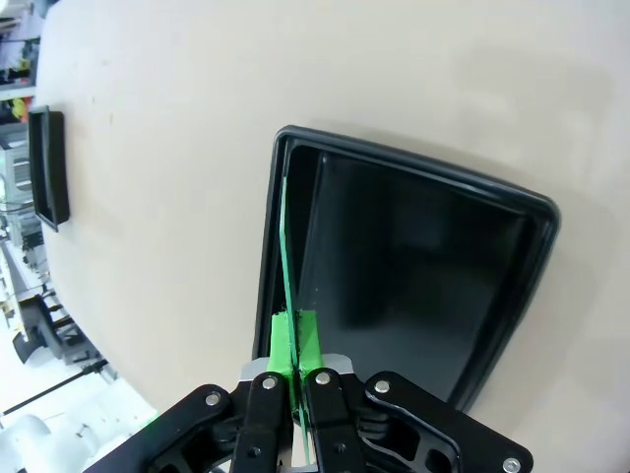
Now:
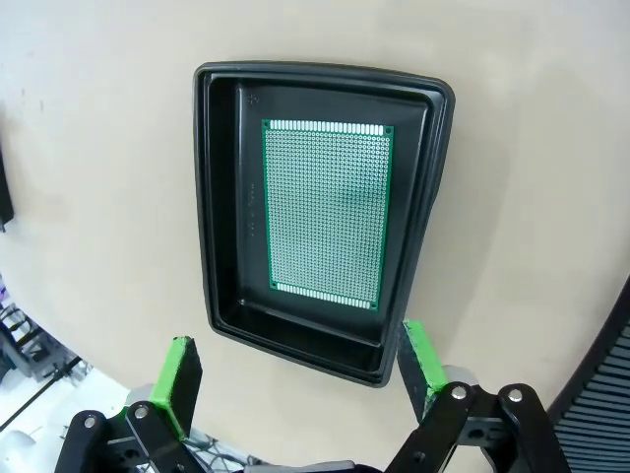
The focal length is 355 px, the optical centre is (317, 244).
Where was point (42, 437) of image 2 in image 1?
[59, 430]
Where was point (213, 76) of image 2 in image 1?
[296, 142]
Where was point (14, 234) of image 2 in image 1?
[66, 233]
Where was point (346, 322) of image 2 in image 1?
hidden
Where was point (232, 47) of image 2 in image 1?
[320, 107]
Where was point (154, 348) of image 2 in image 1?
[189, 383]
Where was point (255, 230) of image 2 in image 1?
[316, 304]
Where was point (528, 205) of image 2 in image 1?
[604, 331]
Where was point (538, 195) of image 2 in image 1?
[617, 323]
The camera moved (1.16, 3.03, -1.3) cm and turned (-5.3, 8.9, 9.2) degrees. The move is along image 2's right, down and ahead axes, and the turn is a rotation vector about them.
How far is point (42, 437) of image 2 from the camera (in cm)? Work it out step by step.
Match in image 1: (59, 430)
Lens distortion: too large to triangulate
Depth by eye: about 52.2 cm
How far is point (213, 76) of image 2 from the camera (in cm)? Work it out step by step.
Match in image 1: (296, 142)
Lens distortion: too large to triangulate
Depth by eye: about 17.5 cm
